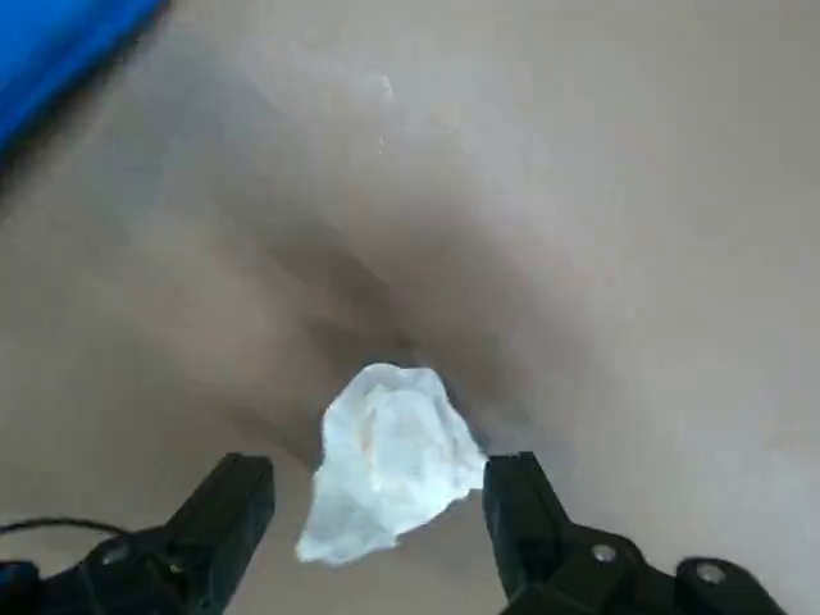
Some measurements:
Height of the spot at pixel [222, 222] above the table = 0.0 cm
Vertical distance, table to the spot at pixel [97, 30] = 2.2 cm
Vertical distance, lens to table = 21.3 cm
